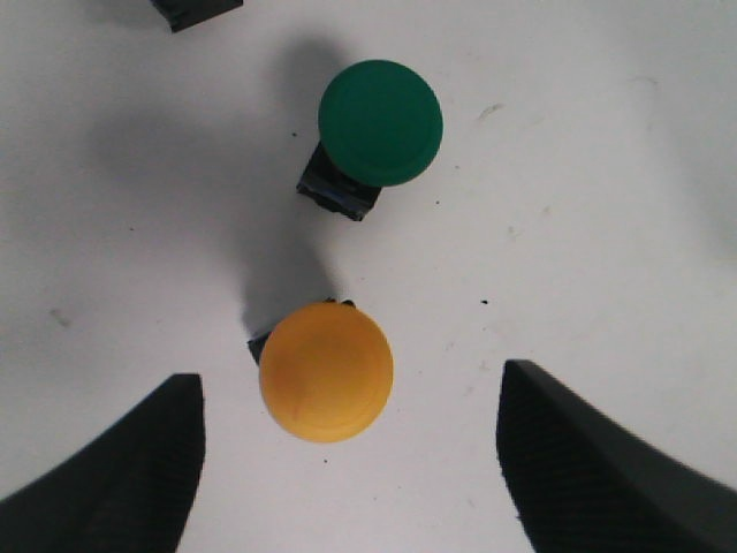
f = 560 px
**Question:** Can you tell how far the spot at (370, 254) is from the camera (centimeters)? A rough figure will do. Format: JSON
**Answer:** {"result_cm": 25}

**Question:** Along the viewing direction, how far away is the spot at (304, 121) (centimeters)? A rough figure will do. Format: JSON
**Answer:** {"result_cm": 25}

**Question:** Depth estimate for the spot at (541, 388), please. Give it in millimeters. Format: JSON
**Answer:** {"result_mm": 98}

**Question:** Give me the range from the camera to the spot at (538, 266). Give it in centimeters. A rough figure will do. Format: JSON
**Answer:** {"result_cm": 26}

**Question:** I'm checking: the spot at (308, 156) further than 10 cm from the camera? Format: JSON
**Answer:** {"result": true}

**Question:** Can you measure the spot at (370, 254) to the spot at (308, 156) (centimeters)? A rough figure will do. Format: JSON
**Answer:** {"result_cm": 5}

